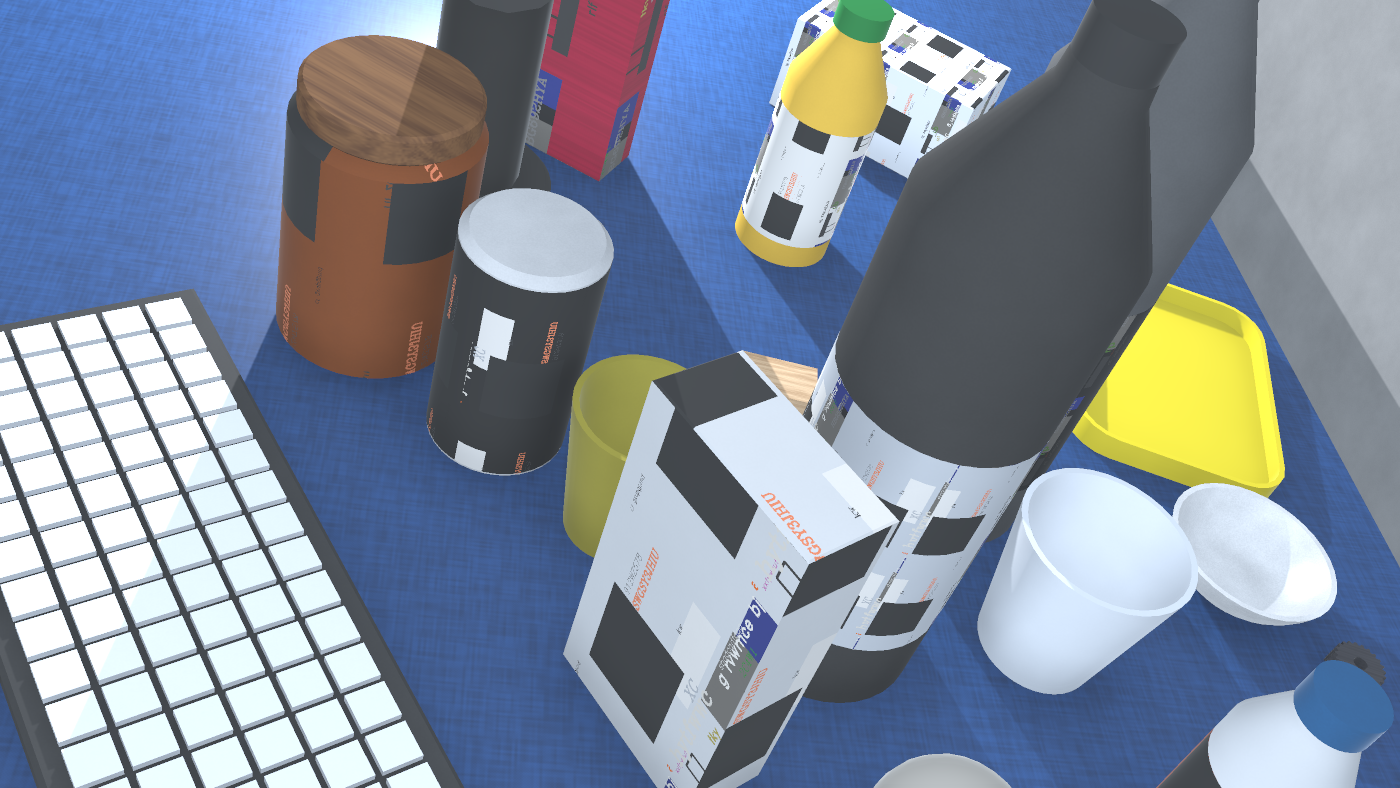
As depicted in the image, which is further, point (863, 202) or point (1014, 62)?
point (1014, 62)

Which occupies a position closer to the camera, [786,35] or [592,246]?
[592,246]

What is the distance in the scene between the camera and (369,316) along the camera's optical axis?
0.613m

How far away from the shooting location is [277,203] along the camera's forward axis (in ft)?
2.365

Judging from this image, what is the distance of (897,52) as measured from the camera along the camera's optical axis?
0.879 m

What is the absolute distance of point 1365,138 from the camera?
1132 mm

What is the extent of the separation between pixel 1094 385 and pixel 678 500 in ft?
0.780

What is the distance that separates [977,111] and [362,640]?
53.9 cm

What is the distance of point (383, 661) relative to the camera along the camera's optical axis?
0.526m

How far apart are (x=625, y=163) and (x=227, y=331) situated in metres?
0.281

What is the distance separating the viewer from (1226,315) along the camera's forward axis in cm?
86.7

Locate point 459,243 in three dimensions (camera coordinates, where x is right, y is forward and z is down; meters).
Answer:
(-0.099, 0.554, -0.062)

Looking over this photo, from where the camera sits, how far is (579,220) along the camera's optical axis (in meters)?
0.576

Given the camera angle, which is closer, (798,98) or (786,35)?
(798,98)

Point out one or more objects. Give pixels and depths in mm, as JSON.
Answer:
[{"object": "bottle", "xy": [988, 321], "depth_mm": 436}]

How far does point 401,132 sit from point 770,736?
0.285 m

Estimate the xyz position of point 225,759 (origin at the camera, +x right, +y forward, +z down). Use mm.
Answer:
(-168, 478, 130)

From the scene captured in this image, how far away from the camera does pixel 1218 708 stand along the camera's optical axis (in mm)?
639
